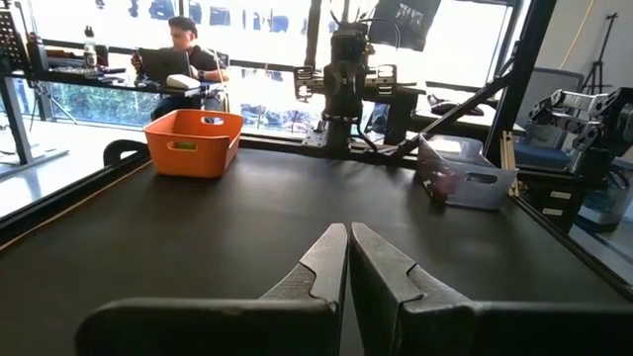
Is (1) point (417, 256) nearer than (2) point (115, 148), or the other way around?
(1) point (417, 256)

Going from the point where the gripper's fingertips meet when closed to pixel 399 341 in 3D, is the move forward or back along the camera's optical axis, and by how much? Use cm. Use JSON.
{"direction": "back", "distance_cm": 5.0}

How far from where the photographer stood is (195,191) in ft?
1.673

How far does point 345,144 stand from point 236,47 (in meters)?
2.535

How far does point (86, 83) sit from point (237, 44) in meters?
1.329

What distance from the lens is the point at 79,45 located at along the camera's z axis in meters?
2.635

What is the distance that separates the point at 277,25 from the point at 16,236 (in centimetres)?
284.1

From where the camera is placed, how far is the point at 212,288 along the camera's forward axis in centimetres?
31.7

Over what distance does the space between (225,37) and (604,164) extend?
2867mm

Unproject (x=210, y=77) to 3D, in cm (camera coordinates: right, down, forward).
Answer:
(-83.8, -79.7, 244.8)

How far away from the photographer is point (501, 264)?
410 mm

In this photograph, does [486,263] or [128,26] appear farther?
[128,26]

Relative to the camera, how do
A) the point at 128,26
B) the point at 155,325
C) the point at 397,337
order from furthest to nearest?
the point at 128,26
the point at 397,337
the point at 155,325

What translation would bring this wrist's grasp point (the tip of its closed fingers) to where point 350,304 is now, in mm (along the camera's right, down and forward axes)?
(21, 103, 208)

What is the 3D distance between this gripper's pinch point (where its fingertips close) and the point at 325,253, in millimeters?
30

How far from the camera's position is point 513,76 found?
2.145 ft

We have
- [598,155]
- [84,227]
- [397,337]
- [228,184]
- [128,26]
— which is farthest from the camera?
[128,26]

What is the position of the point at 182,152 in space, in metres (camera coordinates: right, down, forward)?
(-0.225, -0.047, 0.525)

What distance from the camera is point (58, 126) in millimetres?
3413

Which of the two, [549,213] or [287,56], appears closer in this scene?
[549,213]

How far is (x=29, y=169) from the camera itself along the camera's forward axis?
247.0 cm

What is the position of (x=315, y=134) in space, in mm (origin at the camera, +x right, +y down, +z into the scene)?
(-12, -121, 835)

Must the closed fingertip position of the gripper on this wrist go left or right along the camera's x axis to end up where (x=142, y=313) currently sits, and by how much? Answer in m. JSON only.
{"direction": "left", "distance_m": 0.030}

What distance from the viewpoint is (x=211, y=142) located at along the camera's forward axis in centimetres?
52.4

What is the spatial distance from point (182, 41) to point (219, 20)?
0.440 m

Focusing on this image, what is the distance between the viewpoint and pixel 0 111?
2.631m

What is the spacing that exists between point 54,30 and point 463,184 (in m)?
3.459
